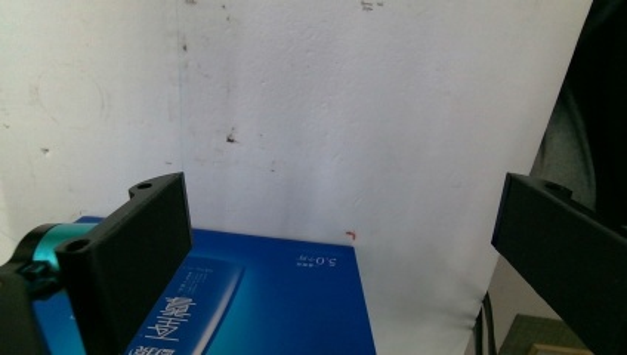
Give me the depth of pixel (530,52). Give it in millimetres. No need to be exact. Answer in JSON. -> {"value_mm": 246}
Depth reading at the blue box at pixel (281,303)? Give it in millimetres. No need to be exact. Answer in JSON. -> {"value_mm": 218}
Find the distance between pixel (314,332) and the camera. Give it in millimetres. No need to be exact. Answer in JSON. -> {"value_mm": 199}
